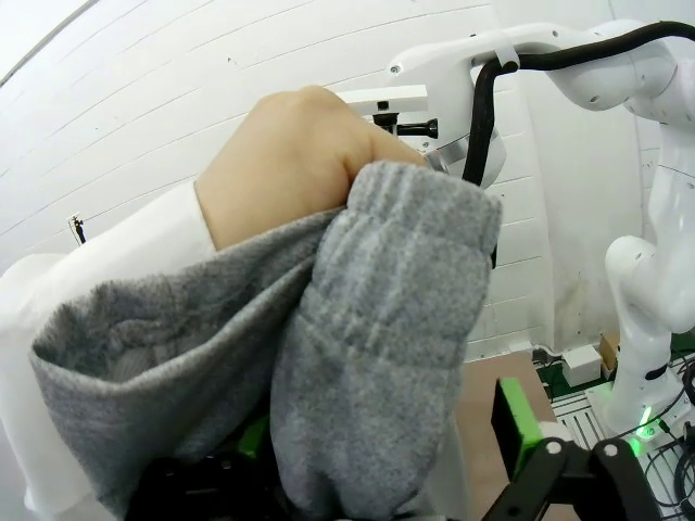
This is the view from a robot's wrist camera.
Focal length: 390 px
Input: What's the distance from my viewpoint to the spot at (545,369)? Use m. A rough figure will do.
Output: 1.64 meters
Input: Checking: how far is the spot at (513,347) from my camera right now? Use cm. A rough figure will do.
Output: 186 centimeters
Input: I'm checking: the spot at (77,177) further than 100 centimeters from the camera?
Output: Yes
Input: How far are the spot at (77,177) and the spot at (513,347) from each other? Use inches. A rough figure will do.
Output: 100 inches
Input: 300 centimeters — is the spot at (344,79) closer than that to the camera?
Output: Yes
